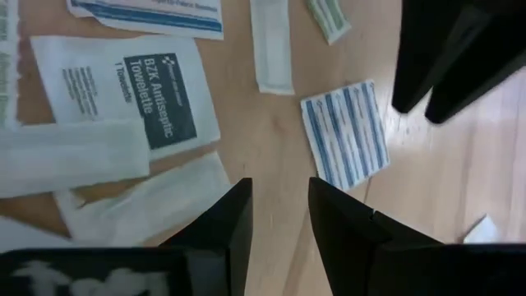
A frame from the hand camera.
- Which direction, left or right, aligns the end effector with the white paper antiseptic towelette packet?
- Left.
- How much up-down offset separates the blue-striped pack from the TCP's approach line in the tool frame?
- Up: 0.007 m.
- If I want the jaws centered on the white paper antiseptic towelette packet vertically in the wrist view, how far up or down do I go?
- Up: 0.041 m.
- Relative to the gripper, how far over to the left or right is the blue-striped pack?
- Right: 0.040 m.
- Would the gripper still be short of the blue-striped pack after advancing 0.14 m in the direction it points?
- No.
